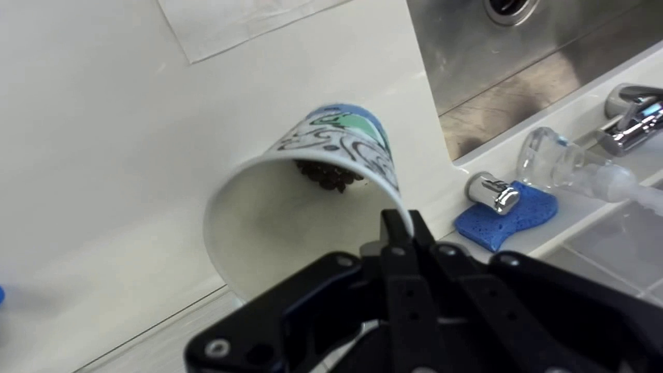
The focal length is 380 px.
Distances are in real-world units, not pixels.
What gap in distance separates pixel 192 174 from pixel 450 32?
0.464 meters

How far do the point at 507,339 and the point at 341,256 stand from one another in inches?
2.14

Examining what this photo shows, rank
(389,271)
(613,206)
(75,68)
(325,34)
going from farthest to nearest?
1. (613,206)
2. (325,34)
3. (75,68)
4. (389,271)

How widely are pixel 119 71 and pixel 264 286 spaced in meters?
0.268

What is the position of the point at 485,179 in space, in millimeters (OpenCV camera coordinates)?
(199, -12, 501)

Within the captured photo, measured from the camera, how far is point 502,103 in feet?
2.225

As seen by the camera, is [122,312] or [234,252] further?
[122,312]

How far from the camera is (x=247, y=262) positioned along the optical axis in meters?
0.178

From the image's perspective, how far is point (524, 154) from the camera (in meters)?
0.527

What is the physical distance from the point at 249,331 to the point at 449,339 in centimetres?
4.7

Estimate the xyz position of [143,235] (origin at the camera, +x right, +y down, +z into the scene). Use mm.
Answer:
(-199, 49, 396)

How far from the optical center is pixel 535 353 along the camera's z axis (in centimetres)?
7.4

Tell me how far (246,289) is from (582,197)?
1.588ft

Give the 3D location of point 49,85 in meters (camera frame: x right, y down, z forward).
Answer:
(-0.242, -0.088, 0.324)

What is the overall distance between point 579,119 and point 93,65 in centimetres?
59.1

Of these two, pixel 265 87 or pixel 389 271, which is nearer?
pixel 389 271

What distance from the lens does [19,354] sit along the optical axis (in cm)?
40.2

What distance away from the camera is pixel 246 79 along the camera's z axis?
1.220 feet

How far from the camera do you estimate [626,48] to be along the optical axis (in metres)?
0.655

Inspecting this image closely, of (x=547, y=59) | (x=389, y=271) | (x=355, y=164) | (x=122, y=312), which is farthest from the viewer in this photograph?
(x=547, y=59)

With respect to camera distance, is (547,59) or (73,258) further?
(547,59)

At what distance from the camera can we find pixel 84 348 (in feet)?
1.390

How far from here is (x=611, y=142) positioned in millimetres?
474
